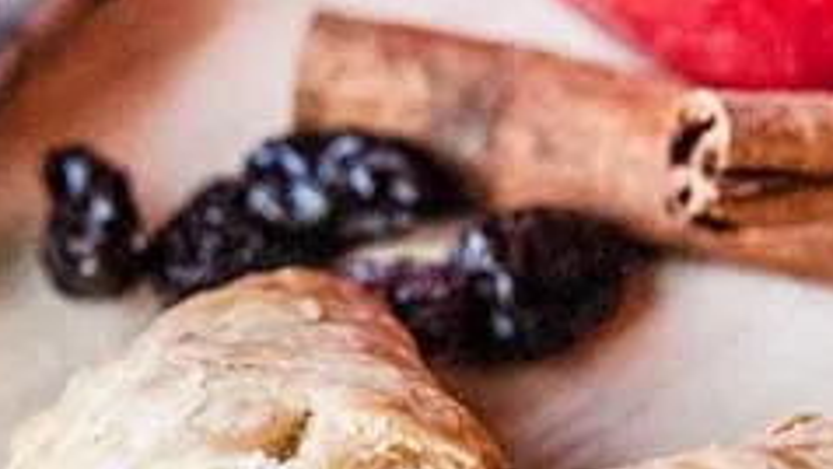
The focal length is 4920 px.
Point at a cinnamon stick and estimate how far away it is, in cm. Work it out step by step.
Location: (502, 113)
Edge pixels: (302, 54), (666, 166)
Apparent size = sqrt((666 - 302)**2 + (166 - 54)**2) = 381 px
True size ~ 3.2 cm
Distance from the camera = focal length * true size / apparent size = 4920 * 3.2 / 381 = 41.3 cm
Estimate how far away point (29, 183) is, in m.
0.418
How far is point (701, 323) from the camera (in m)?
0.400
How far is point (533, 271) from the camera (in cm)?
39.4
